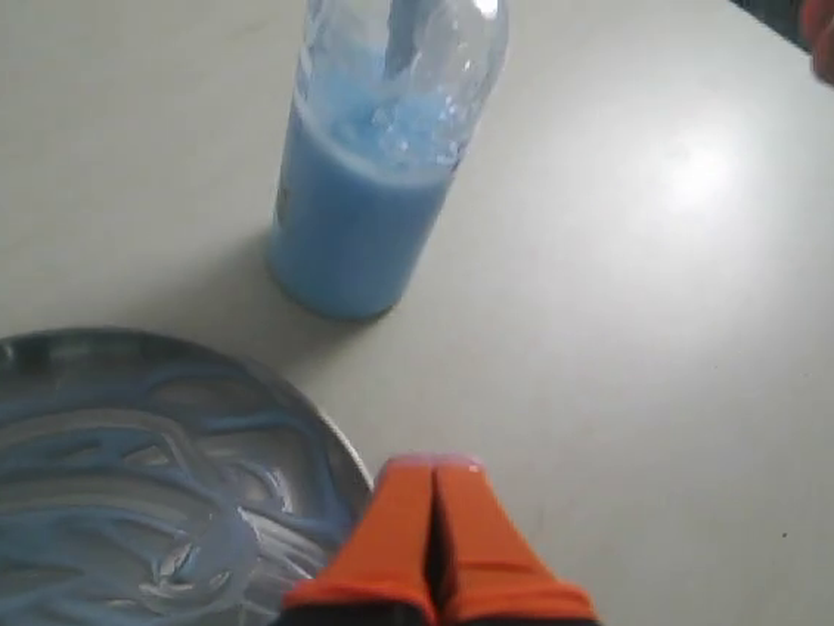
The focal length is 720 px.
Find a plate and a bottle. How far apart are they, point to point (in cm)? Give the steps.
Plate: at (124, 504), depth: about 33.4 cm
Bottle: at (374, 164), depth: about 30.8 cm
Gap across the image: about 18.9 cm
Depth gap = 33.4 - 30.8 = 2.6 cm
Total distance = sqrt(gap across the image^2 + depth gap^2) = sqrt(18.9^2 + 2.6^2) = 19.1 cm
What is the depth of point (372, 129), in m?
0.293
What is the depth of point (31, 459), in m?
0.332
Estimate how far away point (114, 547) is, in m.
0.323
